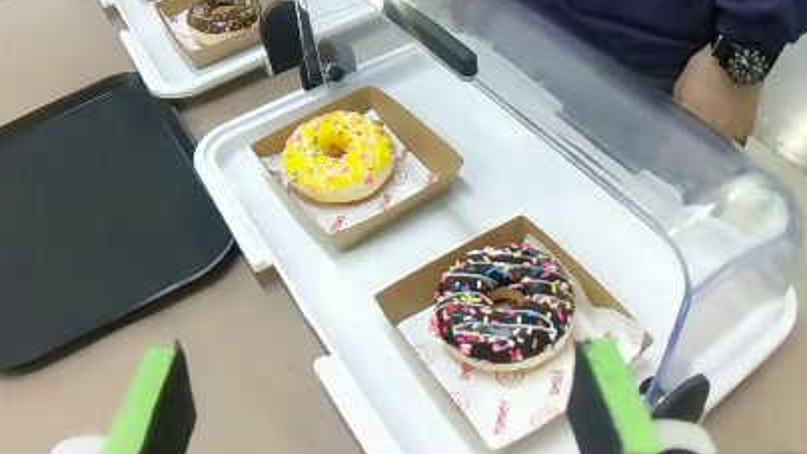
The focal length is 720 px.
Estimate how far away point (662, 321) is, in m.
0.46
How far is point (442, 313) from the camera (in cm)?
45.5
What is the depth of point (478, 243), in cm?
49.8
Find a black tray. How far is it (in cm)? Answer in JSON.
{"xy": [82, 219], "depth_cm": 63.2}
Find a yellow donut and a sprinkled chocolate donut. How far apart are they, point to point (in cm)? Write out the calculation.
Yellow donut: at (340, 155), depth ≈ 60.2 cm
Sprinkled chocolate donut: at (504, 301), depth ≈ 44.8 cm
Gap across the image ≈ 14.0 cm
Depth gap = 60.2 - 44.8 = 15.4 cm
Straight-line distance = sqrt(gap across the image^2 + depth gap^2) = sqrt(14.0^2 + 15.4^2) = 20.8 cm
